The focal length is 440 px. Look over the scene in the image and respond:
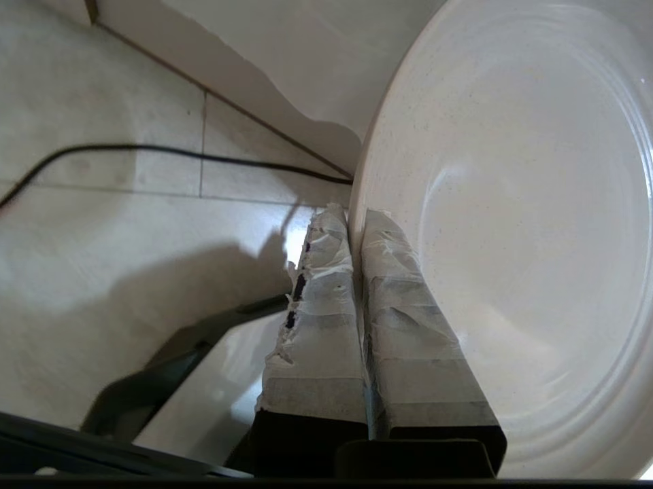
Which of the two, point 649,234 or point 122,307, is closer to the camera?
point 649,234

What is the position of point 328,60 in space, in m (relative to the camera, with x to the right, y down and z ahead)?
(0.001, -0.146, 0.353)

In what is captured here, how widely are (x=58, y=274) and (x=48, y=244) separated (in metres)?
0.04

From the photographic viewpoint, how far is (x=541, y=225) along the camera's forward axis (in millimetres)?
181

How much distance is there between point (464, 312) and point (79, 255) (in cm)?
57.6

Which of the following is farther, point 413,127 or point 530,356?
point 530,356

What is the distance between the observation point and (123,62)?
23.63 inches

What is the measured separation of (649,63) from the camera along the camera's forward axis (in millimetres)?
176

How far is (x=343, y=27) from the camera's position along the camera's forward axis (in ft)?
1.02

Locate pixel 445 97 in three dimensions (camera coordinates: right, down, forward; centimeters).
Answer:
(4.1, -5.1, 15.3)

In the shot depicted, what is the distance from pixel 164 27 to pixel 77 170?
9.55 inches

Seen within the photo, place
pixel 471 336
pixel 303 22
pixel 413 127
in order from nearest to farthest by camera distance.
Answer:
1. pixel 413 127
2. pixel 471 336
3. pixel 303 22

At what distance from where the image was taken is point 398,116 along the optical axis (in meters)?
0.14

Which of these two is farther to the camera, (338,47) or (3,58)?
(3,58)

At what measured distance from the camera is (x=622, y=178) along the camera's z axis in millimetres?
191

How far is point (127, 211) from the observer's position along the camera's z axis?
0.61m

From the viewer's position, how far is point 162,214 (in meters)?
0.63

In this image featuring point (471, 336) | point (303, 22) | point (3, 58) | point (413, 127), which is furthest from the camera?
point (3, 58)

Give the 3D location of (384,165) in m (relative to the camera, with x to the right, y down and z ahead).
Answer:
(0.018, -0.025, 0.140)

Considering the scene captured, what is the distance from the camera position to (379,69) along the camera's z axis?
0.34m

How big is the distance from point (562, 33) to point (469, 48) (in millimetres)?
44

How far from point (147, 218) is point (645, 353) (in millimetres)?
590
